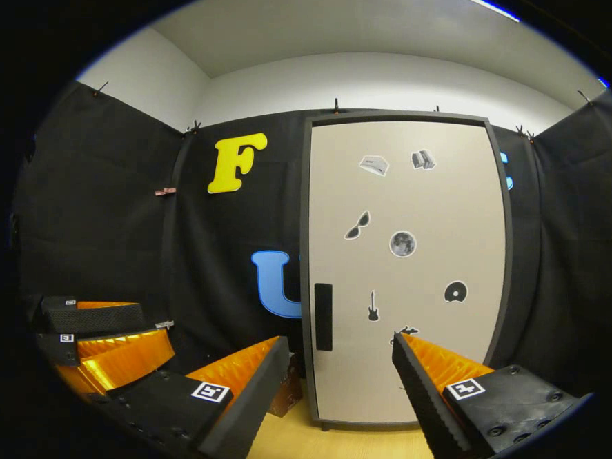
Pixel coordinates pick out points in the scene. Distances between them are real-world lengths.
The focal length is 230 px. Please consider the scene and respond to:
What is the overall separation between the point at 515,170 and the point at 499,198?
814mm

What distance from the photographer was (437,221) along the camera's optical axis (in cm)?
31.4

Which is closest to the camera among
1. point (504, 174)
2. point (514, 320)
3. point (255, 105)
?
point (504, 174)

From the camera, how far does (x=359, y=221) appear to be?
1.184ft

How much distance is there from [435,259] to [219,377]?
0.342 meters

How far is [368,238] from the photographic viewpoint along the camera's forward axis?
1.157ft

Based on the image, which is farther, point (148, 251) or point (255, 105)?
point (255, 105)

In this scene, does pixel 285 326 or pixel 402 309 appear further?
pixel 285 326

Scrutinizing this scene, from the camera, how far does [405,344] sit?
0.111m

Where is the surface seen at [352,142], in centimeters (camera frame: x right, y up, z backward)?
(8.3, 18.9, -38.5)

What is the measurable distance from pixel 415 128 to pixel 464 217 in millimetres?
212

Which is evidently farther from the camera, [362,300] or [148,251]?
[148,251]

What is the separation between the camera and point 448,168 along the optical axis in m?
0.314

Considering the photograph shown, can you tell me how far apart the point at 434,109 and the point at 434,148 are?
0.839 m

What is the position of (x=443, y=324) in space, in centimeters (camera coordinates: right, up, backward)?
(22.9, -18.4, -28.9)

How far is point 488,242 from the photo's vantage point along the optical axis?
10.84 inches

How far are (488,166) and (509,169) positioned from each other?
0.767 metres

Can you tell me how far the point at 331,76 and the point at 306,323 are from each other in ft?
4.506

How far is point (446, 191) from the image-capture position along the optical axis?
313 millimetres

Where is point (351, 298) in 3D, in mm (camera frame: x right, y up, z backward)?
(75, -133, -351)

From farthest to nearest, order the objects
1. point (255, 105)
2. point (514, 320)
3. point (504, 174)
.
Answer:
point (255, 105), point (514, 320), point (504, 174)

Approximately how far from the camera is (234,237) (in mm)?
904

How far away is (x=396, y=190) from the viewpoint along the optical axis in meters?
0.345
